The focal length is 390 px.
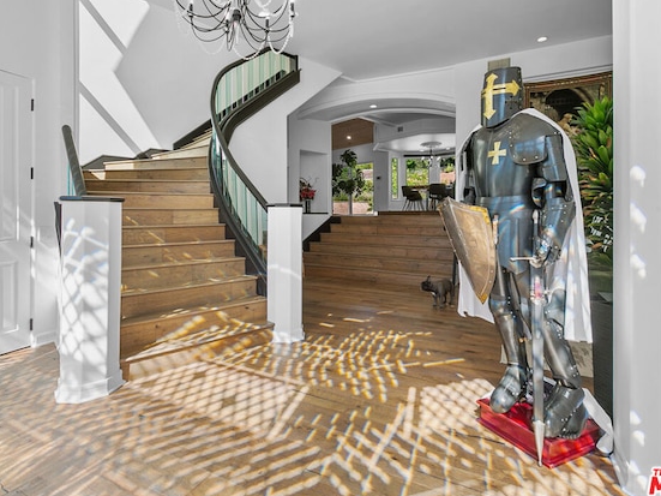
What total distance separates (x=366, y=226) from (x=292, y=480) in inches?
281

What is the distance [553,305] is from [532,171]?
67 centimetres

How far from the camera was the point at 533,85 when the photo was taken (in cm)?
582

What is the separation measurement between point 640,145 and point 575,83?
495cm

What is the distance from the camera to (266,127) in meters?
5.89

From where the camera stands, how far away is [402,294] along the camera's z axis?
6.00 m

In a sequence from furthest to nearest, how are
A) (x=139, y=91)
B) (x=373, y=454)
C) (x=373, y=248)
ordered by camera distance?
(x=373, y=248) > (x=139, y=91) > (x=373, y=454)

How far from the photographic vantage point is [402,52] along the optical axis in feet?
19.1

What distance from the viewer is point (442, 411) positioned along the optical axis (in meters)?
2.38

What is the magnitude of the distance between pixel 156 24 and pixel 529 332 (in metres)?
6.85

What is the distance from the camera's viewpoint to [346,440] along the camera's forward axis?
6.74 feet

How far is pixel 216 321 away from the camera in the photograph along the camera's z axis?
3.51 m

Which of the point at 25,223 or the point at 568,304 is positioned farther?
the point at 25,223

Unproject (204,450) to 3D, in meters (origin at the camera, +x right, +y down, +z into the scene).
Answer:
(-0.63, 1.01, 1.94)

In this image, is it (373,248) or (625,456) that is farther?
(373,248)

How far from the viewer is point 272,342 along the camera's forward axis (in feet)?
11.9

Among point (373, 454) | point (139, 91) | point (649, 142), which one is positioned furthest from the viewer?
point (139, 91)

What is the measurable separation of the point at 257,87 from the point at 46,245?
3.51 metres

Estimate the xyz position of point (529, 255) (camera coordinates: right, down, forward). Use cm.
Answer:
(99, 4, 198)

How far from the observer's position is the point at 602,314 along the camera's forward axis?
2.36m

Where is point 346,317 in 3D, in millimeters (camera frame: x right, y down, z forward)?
(177, 811, 4592)

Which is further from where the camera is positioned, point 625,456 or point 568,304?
point 568,304

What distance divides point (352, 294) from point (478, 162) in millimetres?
4082
